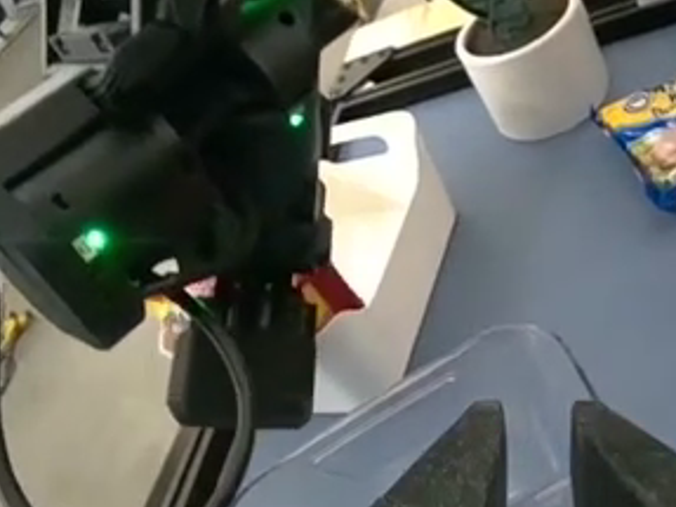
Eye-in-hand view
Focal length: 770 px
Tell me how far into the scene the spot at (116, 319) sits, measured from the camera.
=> 25.7 cm.
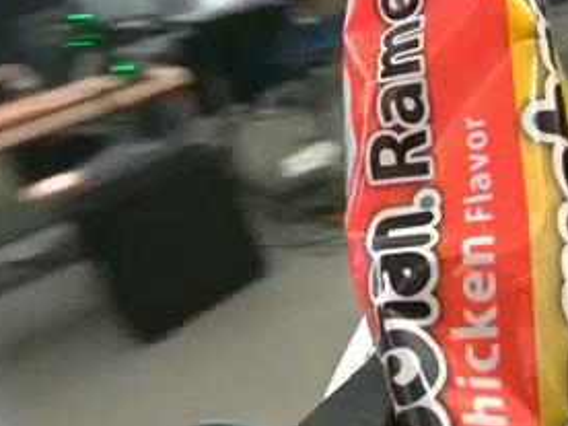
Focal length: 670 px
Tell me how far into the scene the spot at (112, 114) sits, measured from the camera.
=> 269.0 cm.
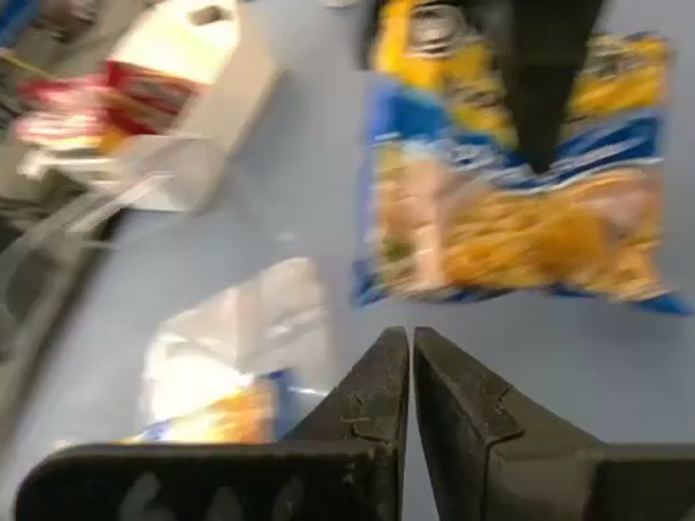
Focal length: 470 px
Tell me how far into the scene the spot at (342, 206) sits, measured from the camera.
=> 31.9 cm.
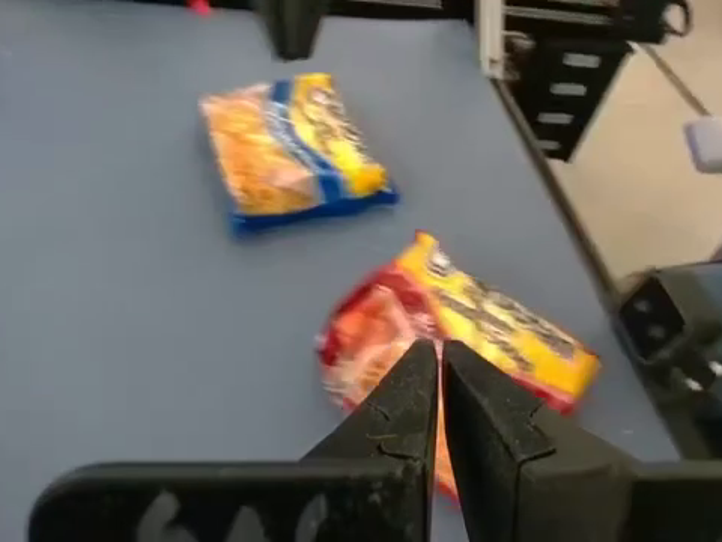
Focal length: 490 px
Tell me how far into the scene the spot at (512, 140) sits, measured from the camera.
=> 42.1 cm.
